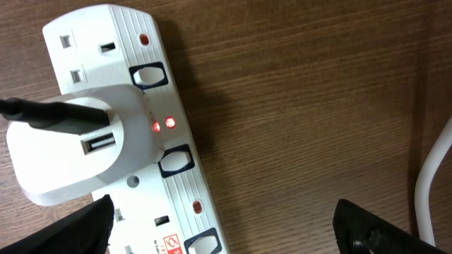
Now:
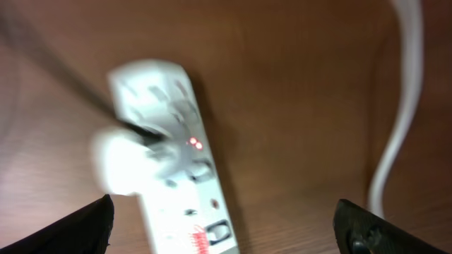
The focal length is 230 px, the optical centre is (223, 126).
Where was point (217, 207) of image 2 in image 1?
[201, 210]
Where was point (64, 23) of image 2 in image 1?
out of view
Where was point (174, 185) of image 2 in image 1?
[138, 183]
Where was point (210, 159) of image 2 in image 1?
[188, 143]
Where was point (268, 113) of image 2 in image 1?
[273, 78]
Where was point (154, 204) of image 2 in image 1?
hidden
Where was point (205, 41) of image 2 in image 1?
out of view
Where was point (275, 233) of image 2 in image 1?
[282, 240]
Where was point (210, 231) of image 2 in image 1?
[192, 244]
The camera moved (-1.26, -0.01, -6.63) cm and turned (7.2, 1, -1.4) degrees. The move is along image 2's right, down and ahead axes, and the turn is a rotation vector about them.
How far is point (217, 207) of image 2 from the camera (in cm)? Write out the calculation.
Same point in image 1: (201, 210)
Lens distortion: small
With the camera's turn undone = (201, 210) rotated by (-7.2, -1, 1.4) degrees = (193, 244)
Parallax in y = 244 - 207 = 37 px
Pixels from centre = 244 - 126 = 118 px
Depth = (focal length * move down - pixels from centre * move ahead) / parallax = (230 * (-0.01) - 118 * (-6.63)) / 37 = (-2.3 - (-782.34)) / 37 = 780.04 / 37 = 21.1 cm
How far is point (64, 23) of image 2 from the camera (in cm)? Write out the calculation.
Same point in image 1: out of view, so can't triangulate
Depth: about 24.5 cm
